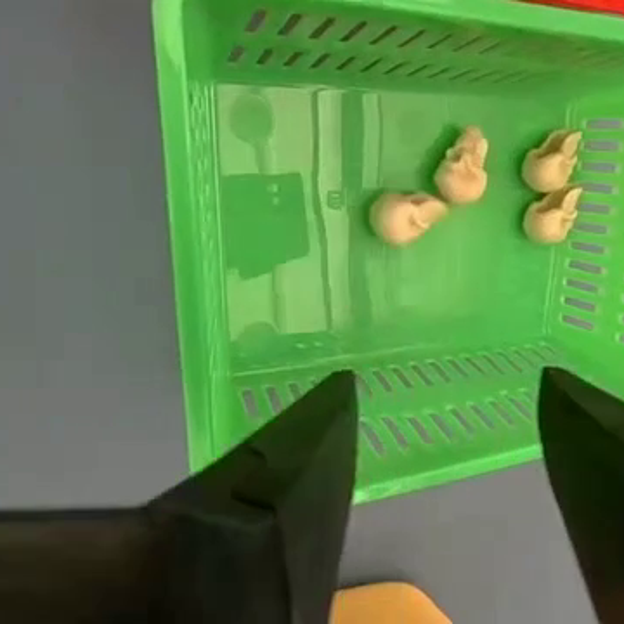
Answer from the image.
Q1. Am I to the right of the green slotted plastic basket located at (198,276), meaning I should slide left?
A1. yes

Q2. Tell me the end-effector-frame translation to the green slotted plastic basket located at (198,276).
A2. left by 1.9 inches, up by 1.0 inches, forward by 0.3 inches

